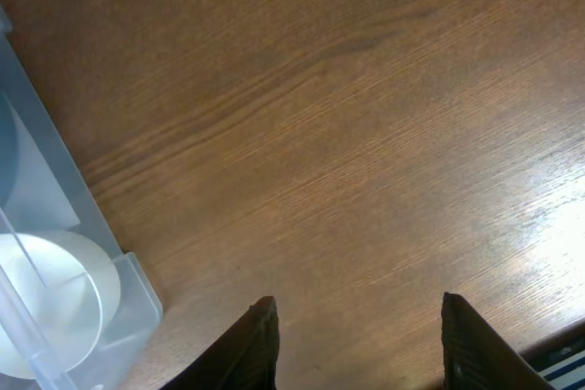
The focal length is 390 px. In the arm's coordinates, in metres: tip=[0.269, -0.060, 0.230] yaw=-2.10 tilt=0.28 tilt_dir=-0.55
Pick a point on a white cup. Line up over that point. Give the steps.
White cup: pixel (73, 306)
Going straight down, the gripper lands at: (350, 176)
Gap right in the picture ≈ -0.228 m
Gap up in the picture ≈ -0.105 m
Picture right, in the arm's axes = (cos(yaw), sin(yaw)) = (cos(-2.10), sin(-2.10)) = (-0.505, -0.863)
Picture up, in the arm's axes = (-sin(yaw), cos(yaw)) = (0.863, -0.505)
Move = gap right × picture right + gap up × picture up = -0.228 × (-0.505, -0.863) + (-0.105) × (0.863, -0.505) = (0.025, 0.250) m
Target = tip + move = (0.269, -0.060) + (0.025, 0.250) = (0.294, 0.190) m
Distance to move = √(0.025² + 0.250²) = 0.251 m
Already lined up (within 0.02 m)? 0.251 ≥ 0.02, so no
